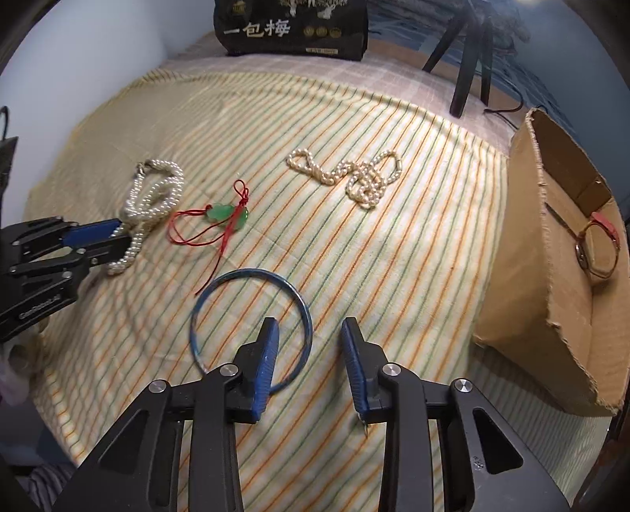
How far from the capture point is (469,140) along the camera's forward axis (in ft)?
0.583

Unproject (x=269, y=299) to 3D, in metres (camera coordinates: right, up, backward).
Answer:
(-0.022, -0.021, -0.131)

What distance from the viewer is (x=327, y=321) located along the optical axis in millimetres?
126

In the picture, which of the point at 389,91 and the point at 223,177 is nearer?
the point at 223,177

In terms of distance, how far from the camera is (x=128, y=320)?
0.129 meters

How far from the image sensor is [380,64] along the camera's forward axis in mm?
250

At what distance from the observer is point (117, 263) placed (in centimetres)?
13.9

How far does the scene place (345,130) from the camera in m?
0.180

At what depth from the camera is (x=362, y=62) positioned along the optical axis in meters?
0.253

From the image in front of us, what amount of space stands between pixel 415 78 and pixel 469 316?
0.307 metres

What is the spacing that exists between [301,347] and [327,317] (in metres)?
0.021

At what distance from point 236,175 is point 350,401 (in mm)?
166

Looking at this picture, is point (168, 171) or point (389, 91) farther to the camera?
point (389, 91)

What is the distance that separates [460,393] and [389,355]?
0.057 m

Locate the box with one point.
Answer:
[551, 276]

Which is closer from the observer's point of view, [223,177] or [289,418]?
[289,418]

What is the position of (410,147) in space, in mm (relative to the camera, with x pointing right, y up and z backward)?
(84, 95, -173)

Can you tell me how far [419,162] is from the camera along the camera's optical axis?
16.6 centimetres
